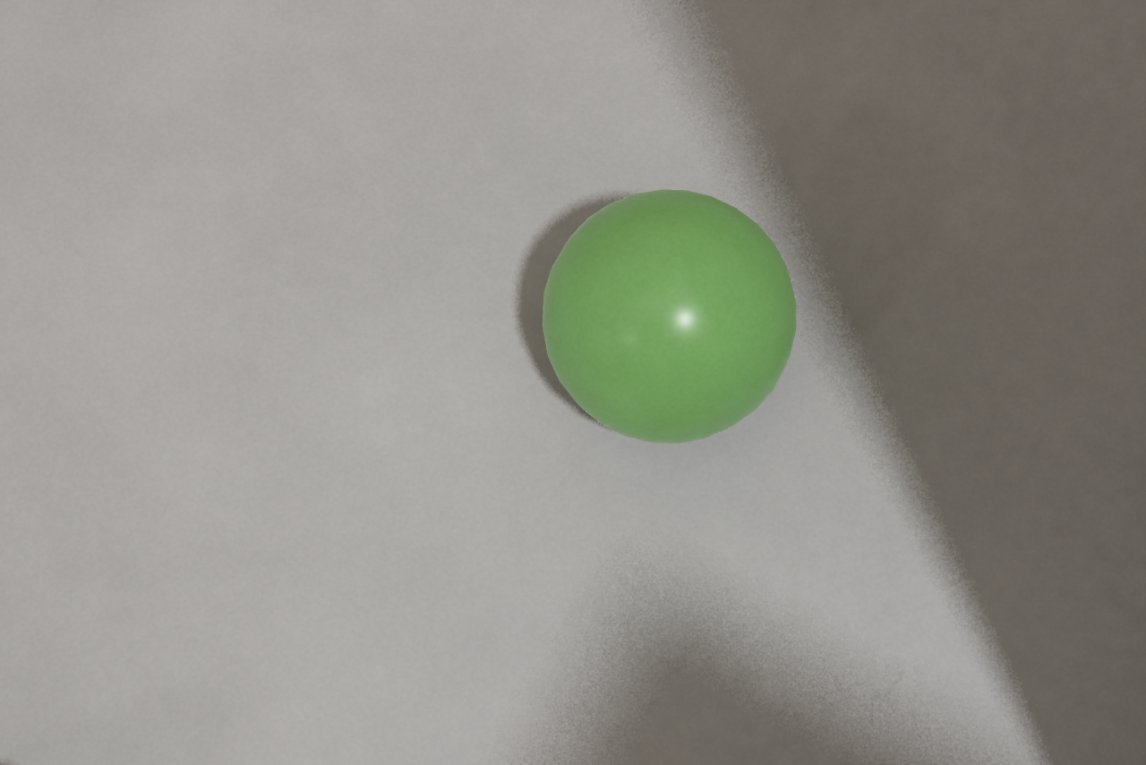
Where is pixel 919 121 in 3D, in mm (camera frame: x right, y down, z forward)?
(62, -47, 293)

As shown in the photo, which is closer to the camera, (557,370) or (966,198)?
(557,370)

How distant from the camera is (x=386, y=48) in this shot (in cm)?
29.7

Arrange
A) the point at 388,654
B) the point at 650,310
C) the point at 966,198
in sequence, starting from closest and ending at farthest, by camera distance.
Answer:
the point at 650,310 < the point at 388,654 < the point at 966,198

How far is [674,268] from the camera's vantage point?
238 mm

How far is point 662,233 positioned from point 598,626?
0.064 m

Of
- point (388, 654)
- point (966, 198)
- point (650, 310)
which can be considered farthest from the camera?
point (966, 198)

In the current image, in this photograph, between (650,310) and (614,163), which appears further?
(614,163)

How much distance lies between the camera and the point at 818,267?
283 millimetres

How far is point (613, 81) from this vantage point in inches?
11.63

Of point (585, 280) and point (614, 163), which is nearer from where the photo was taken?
point (585, 280)

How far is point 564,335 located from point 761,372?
30mm

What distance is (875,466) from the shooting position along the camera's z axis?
10.62 inches

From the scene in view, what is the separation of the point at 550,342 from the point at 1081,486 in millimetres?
92

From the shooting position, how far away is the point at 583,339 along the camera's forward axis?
0.798ft

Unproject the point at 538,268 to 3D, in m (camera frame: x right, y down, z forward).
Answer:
(-0.006, -0.020, 0.282)

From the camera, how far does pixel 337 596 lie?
10.30 inches

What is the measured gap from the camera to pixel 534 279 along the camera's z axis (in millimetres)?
281

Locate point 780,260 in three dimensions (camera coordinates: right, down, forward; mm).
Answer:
(32, -19, 251)

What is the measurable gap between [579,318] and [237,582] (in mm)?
71

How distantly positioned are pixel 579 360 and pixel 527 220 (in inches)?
1.89

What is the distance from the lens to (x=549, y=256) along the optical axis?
11.14 inches
